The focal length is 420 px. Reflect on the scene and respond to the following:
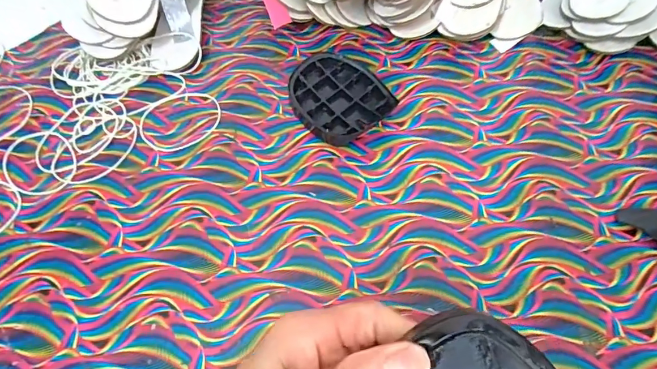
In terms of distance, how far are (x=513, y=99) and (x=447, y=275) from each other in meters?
0.206

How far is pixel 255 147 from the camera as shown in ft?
1.312

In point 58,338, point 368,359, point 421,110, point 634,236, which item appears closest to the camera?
point 368,359

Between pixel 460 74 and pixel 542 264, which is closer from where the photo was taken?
pixel 542 264

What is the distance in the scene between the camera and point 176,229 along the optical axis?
35.8cm

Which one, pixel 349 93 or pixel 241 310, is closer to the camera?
pixel 241 310

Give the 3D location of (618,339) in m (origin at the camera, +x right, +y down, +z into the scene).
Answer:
(0.216, 0.116, 0.309)

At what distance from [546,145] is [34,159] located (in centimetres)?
49.0

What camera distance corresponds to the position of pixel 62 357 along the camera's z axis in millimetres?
309

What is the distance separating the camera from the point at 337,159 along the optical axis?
391 mm

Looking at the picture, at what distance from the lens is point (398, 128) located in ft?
1.338

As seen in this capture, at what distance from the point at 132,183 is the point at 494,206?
0.328m

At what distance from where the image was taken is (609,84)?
0.434m

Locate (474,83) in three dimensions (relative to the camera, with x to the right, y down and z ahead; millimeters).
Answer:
(153, -106, 436)

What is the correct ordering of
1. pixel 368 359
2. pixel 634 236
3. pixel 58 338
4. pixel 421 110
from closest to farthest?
1. pixel 368 359
2. pixel 58 338
3. pixel 634 236
4. pixel 421 110

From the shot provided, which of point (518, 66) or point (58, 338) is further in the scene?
point (518, 66)

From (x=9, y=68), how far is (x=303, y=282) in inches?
16.50

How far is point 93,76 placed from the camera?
1.490 ft

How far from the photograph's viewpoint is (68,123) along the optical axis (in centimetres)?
42.2

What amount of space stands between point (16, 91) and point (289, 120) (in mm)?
302

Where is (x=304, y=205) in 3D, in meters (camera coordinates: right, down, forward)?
(-0.021, 0.019, 0.366)

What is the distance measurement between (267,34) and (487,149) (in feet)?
0.909

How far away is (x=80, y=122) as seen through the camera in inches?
16.53
